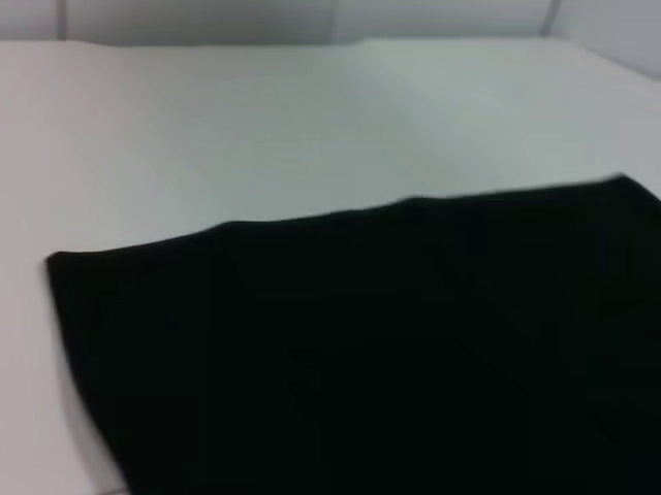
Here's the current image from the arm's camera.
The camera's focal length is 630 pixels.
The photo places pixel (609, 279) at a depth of 18.7 inches.
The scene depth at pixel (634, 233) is 21.2 inches.
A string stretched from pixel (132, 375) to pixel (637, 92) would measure 31.7 inches.
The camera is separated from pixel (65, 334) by 13.7 inches.
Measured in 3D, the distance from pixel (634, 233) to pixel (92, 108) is 19.4 inches.
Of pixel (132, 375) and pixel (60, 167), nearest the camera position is pixel (132, 375).
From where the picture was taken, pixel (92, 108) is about 23.0 inches away.
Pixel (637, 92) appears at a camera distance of 34.2 inches.
